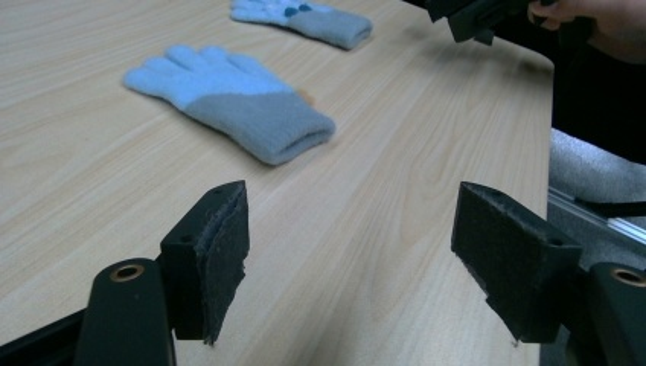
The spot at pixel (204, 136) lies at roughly 7.6 inches from the camera.
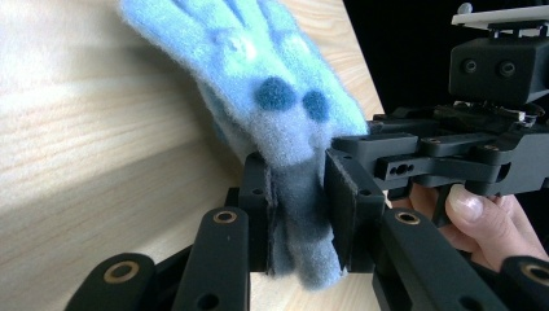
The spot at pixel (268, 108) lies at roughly 3.5 inches from the camera.
